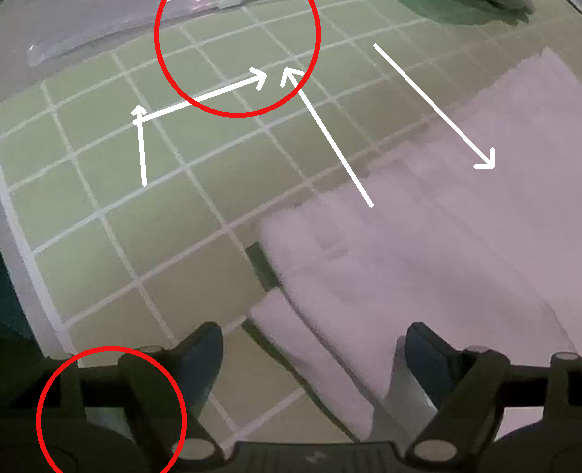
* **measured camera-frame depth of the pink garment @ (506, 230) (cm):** 20
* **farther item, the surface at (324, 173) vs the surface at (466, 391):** surface at (324, 173)
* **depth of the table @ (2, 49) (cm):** 20
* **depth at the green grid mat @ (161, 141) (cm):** 19
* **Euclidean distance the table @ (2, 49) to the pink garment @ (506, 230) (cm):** 33
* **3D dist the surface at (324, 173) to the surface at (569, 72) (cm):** 29
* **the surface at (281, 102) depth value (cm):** 21
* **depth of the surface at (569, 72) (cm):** 30
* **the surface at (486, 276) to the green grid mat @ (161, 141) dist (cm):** 17
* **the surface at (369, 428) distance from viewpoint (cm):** 15
